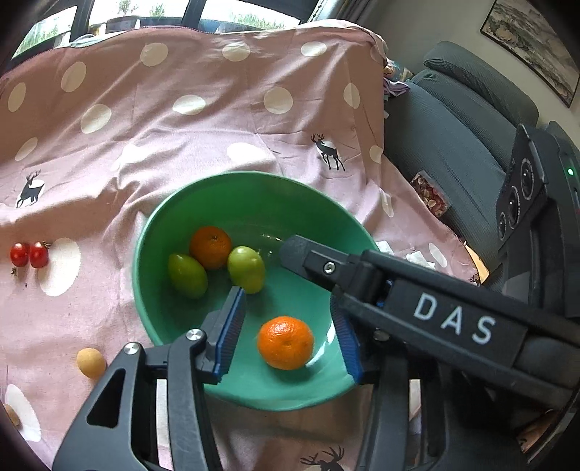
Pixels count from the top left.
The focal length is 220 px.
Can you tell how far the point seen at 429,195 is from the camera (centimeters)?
47.7 centimetres

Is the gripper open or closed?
The gripper is open, with its fingers spread apart.

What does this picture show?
A black robot gripper is over a table with a deer and dot patterned cover, where a green bowl holds several round fruits and a few more small ones lie nearby.

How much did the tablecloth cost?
Can't tell from the photo.

